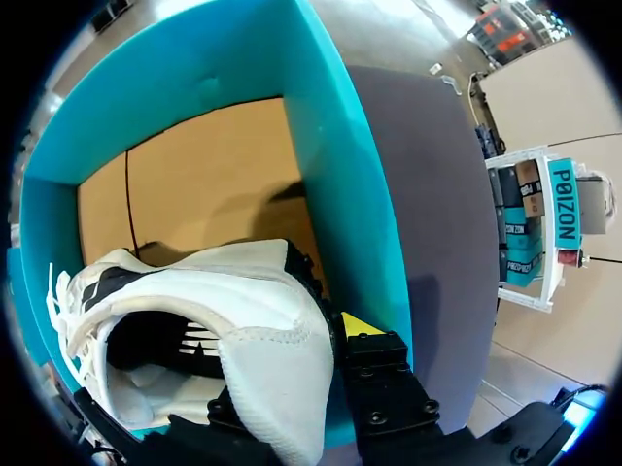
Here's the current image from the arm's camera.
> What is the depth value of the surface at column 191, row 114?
~0.158 meters
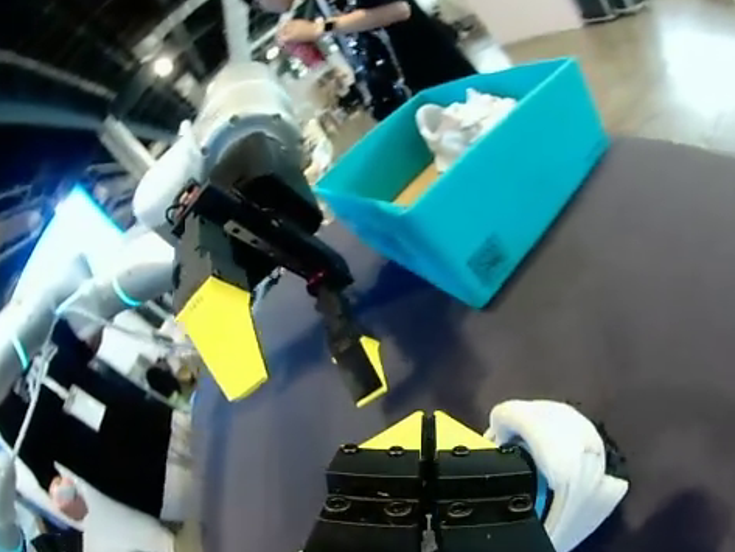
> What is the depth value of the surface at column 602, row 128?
~0.316 meters
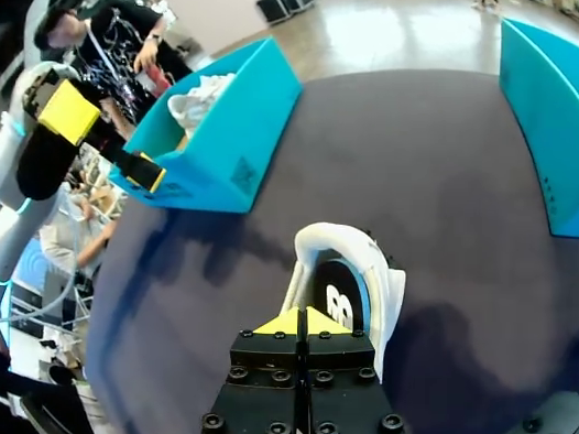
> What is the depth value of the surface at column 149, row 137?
~0.494 meters
